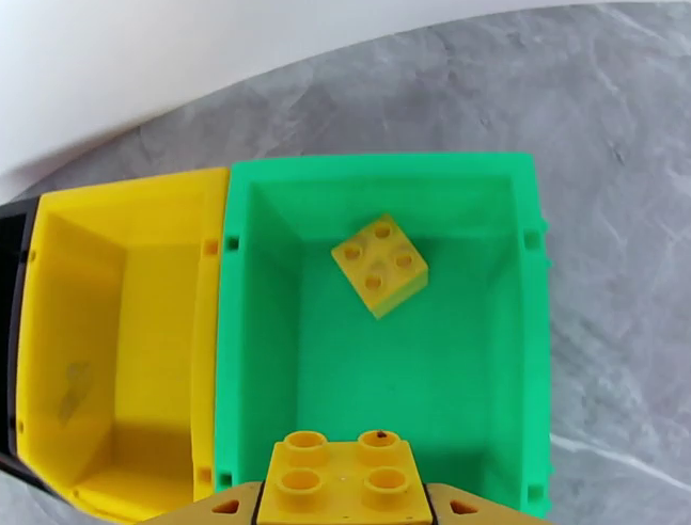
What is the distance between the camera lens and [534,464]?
0.131 m

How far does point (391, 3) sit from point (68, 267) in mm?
245

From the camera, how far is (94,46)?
212 millimetres

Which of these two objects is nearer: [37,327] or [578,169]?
[37,327]

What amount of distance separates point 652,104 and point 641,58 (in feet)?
0.135

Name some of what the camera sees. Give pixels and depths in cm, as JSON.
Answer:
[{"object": "yellow bin", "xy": [118, 316], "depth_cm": 25.5}, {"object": "green bin", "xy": [266, 305], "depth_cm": 18.6}, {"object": "yellow lego", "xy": [347, 492], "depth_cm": 7.7}]

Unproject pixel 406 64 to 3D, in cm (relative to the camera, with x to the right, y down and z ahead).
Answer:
(3.8, -12.5, 26.4)

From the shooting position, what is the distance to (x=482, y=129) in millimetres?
245

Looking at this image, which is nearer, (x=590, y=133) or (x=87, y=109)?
(x=590, y=133)

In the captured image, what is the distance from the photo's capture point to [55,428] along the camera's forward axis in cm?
18.8

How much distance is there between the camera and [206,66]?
0.263 meters

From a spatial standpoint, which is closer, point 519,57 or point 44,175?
point 519,57

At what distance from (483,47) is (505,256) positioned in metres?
0.163

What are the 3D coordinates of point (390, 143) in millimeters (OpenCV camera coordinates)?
(26, -68, 253)

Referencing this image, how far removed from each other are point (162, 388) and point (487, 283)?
18.9 centimetres

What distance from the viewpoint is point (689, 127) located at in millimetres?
220

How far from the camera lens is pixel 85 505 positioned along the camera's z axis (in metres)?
0.192

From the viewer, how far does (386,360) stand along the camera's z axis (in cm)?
22.2
